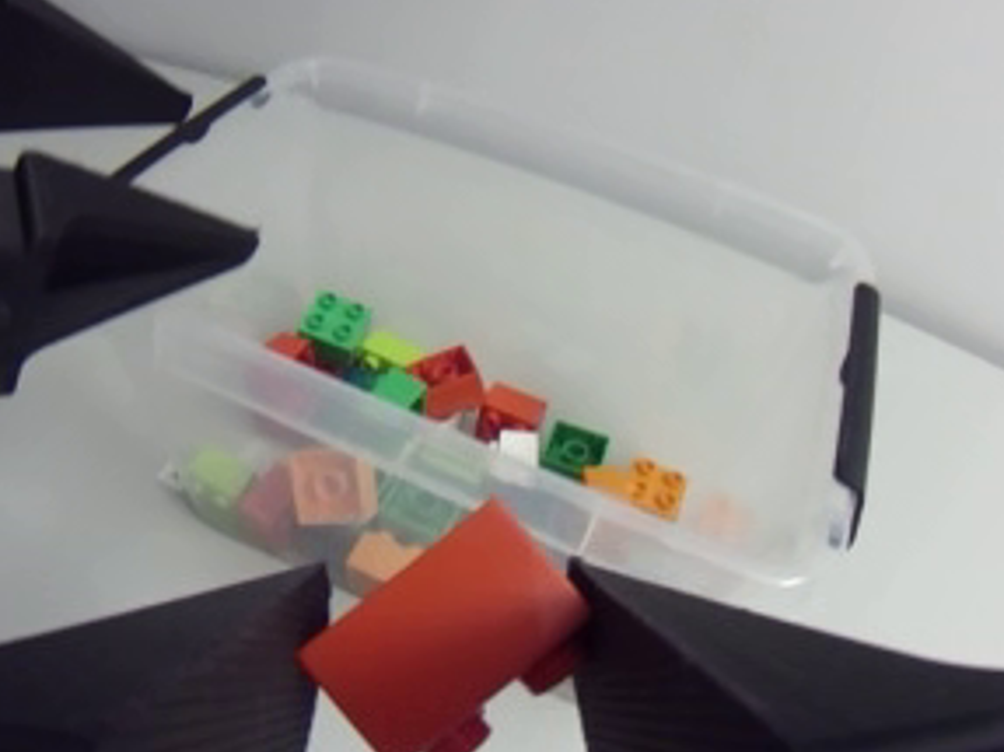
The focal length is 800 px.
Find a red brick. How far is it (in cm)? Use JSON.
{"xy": [425, 666], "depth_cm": 9.4}
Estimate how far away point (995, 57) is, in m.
0.414
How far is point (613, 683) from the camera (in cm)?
8.4
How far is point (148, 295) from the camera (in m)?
0.193
